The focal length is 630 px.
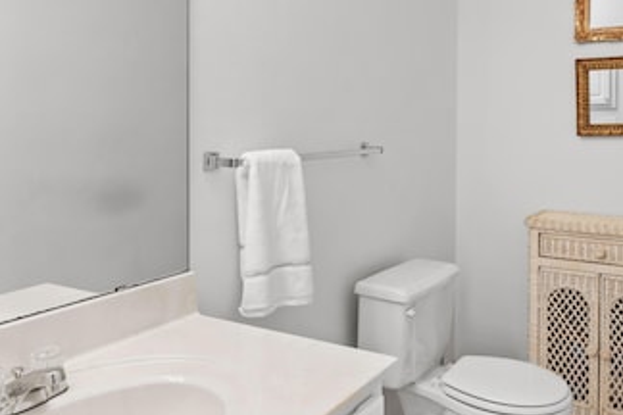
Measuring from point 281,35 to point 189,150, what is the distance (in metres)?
0.48

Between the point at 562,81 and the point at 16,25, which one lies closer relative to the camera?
the point at 16,25

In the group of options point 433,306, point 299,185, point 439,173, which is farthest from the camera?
point 439,173

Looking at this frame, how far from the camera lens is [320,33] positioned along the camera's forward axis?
6.45ft

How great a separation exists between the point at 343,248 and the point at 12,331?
1.11 m

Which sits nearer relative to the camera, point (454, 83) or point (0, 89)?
point (0, 89)

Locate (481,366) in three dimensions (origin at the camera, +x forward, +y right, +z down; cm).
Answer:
(219, 59, 54)

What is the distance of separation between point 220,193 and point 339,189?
0.56 meters

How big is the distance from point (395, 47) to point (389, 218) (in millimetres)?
659

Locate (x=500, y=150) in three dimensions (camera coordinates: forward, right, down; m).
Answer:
(2.83, 0.87, -0.26)

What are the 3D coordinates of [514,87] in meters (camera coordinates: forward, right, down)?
(2.75, 0.92, -0.54)

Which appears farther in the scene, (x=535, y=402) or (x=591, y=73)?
(x=591, y=73)

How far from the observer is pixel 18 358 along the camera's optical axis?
127 centimetres

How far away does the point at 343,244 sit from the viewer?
2.16 metres

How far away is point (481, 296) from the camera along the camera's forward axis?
295cm

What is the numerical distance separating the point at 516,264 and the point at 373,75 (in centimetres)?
117

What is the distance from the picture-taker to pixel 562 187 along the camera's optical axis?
8.82 ft

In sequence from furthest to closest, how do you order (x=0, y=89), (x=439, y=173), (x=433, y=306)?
(x=439, y=173) → (x=433, y=306) → (x=0, y=89)

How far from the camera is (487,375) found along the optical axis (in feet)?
6.94

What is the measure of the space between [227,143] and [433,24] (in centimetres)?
137

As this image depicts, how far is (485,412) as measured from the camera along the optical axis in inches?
77.6

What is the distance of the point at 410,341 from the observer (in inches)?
84.5

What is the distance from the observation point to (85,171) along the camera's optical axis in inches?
54.0
